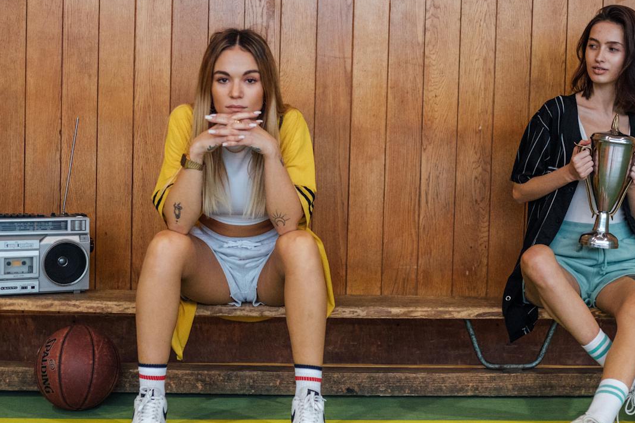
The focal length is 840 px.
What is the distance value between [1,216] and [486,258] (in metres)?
1.74

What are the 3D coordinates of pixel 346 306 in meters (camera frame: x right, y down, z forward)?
(0.10, 0.32, 2.85)

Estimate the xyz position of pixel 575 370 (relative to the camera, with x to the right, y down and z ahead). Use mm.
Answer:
(930, 572, 3000)

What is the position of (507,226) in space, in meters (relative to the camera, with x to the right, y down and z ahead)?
(0.73, 0.06, 3.21)

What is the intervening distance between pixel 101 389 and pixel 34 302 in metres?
0.37

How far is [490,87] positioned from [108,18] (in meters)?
1.46

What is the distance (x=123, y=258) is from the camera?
3259mm

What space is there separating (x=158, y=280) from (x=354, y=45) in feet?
4.04

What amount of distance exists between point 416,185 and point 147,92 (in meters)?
1.07

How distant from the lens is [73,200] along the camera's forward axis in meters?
3.25

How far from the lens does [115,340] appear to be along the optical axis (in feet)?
10.8

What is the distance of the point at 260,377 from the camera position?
9.62 ft

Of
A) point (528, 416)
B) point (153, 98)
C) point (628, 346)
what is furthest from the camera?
point (153, 98)

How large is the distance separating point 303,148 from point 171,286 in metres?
0.59

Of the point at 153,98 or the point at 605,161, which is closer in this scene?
the point at 605,161

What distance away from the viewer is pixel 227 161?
2672 millimetres

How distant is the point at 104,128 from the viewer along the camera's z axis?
3.22m

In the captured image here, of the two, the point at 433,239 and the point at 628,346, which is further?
the point at 433,239

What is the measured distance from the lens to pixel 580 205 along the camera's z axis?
107 inches

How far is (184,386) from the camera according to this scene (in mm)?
2955

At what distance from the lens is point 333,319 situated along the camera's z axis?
3.20 m

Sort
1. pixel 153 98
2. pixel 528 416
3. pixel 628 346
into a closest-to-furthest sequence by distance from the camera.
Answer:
1. pixel 628 346
2. pixel 528 416
3. pixel 153 98
